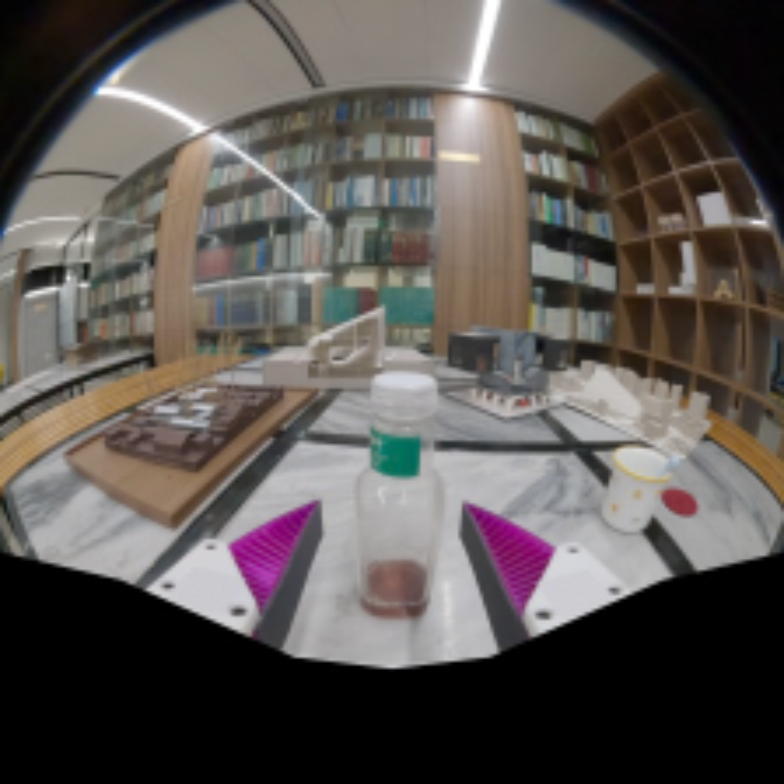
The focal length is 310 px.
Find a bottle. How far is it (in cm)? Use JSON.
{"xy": [400, 495], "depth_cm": 18.6}
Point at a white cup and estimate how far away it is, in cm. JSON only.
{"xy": [638, 481], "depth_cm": 26.0}
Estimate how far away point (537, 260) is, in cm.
212.9
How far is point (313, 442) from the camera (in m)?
0.567
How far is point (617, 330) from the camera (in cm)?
219.1
